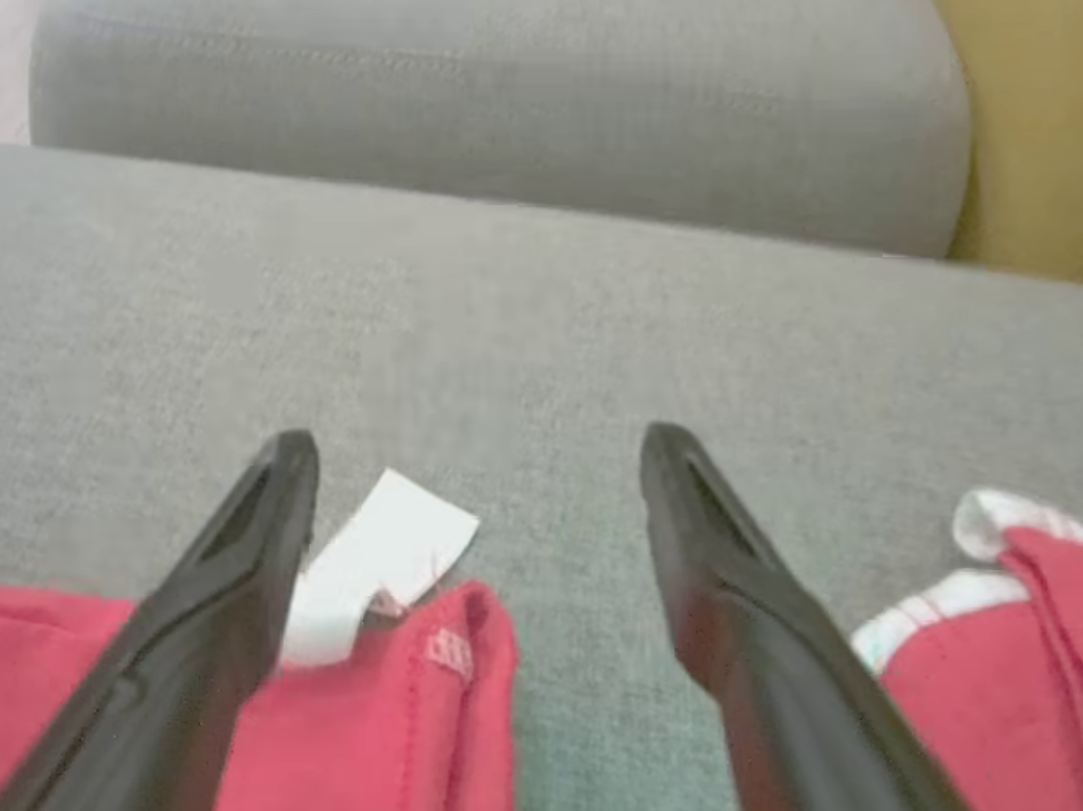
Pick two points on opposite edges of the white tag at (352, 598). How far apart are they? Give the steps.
Actual size ~ 4.8 cm
Opposite edges: (300, 664), (435, 497)
Size in pixels = sqrt((435 - 300)**2 + (664 - 497)**2) = 215 px
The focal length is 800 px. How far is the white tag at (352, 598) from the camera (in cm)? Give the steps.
Depth = focal length * actual size / size in pixels = 800 * 4.8 / 215 = 17.9 cm
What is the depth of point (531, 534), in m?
0.182
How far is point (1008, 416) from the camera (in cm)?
22.6
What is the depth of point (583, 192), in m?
0.438
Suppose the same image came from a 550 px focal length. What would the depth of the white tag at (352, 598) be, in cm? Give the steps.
Depth = focal length * actual size / size in pixels = 550 * 4.8 / 215 = 12.3 cm
